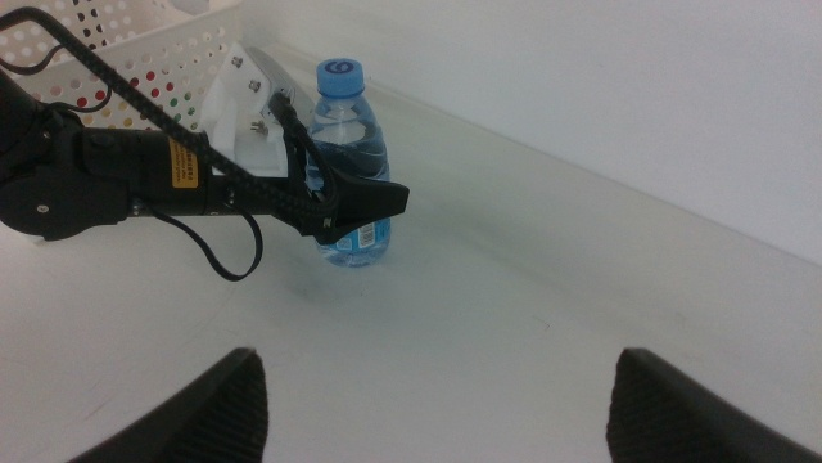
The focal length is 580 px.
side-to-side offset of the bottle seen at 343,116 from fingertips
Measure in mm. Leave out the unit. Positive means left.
53

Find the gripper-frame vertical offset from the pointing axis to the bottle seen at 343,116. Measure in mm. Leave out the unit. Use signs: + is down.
-8

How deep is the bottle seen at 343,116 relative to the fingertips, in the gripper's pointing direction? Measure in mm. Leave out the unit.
297

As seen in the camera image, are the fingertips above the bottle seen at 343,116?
no

